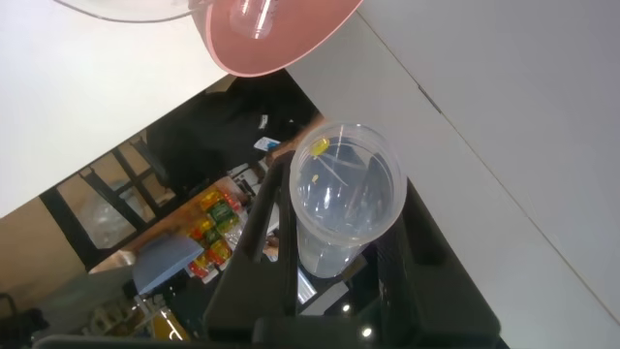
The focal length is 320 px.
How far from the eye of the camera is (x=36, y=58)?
196mm

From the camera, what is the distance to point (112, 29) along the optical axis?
8.40 inches

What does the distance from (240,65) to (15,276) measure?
75.16 inches

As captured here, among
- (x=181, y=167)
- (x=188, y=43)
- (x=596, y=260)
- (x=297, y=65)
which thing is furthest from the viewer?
(x=181, y=167)

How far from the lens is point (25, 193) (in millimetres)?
301

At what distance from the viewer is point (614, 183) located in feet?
0.86

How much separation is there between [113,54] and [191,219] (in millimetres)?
749

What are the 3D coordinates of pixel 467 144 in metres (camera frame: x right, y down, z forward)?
(0.197, -0.041, 0.387)

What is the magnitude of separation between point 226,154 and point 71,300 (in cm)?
182.5

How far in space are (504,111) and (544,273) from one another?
0.25 m

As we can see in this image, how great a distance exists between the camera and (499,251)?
0.47m

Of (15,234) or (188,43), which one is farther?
(15,234)

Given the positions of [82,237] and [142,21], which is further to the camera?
[82,237]

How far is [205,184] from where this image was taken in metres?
0.88

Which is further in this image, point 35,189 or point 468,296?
point 35,189

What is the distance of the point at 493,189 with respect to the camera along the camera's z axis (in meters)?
0.40

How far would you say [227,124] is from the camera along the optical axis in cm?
100.2

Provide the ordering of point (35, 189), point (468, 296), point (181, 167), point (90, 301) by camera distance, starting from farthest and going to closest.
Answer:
1. point (90, 301)
2. point (181, 167)
3. point (35, 189)
4. point (468, 296)

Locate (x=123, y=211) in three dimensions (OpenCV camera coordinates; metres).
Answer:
(-0.482, 0.088, 0.817)

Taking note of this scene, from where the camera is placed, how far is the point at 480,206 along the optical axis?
0.44m

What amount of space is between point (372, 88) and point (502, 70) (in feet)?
0.74

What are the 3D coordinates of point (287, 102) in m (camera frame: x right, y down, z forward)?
(-0.064, -0.235, 0.979)

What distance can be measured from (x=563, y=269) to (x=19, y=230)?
167.0cm
